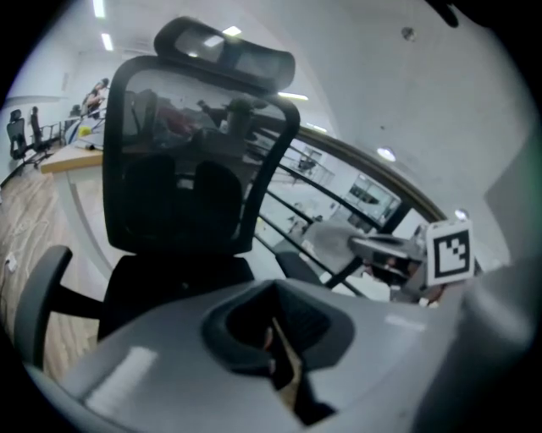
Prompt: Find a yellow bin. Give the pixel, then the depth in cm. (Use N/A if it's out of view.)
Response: N/A

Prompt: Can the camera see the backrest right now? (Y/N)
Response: Y

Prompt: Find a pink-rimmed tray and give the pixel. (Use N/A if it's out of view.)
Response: N/A

